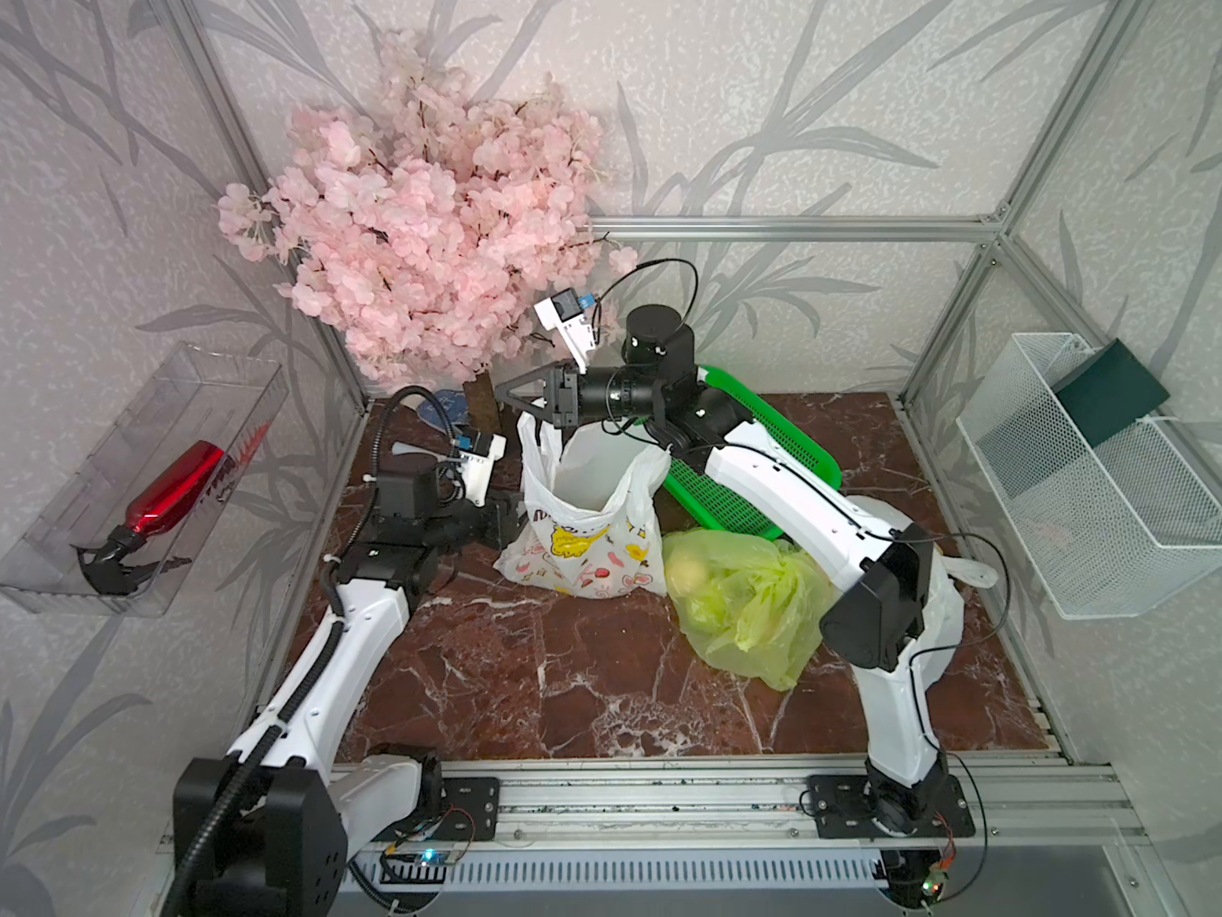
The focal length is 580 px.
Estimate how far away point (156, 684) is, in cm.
73.2
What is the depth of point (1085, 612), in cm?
70.8
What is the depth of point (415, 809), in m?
0.638
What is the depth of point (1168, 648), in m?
0.704
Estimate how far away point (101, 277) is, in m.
0.650
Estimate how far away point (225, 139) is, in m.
0.829
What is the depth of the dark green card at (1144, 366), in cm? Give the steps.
Physical size ≈ 9.5 cm
Opposite edges: (1117, 338), (1170, 395)
Size in the image = √((1170 - 1117)² + (395 - 338)²) = 78 px
Depth = focal length · physical size / size in the image = 580 · 9.5 / 78 = 70.6 cm
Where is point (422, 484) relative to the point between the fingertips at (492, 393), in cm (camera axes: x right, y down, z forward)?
-6.9, 10.2, -3.2
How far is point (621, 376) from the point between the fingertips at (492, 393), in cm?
15.1
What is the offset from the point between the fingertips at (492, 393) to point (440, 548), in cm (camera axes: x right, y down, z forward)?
-6.1, 17.9, 0.6
